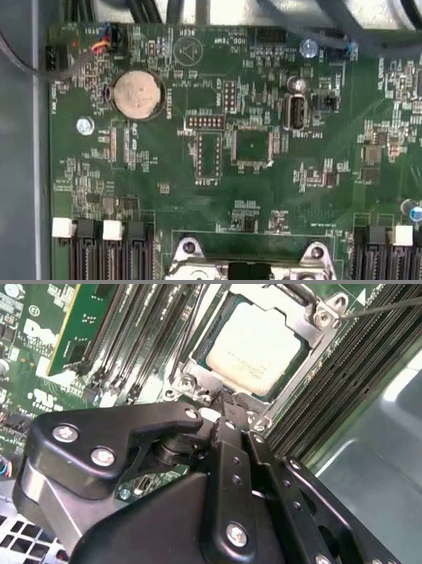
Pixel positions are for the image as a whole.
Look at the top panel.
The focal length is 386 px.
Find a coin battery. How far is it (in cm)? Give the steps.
Position in the image: (137, 94)
Opposite edges: (120, 111), (154, 77)
Span in the image = √((154 − 120)² + (111 − 77)²) = 48 px
Physical span ≈ 2.0 cm
Depth = focal length × physical span / span in the image = 386 × 2.0 / 48 = 16.1 cm
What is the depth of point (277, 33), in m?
0.159
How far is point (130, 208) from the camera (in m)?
0.168
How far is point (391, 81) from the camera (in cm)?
16.0
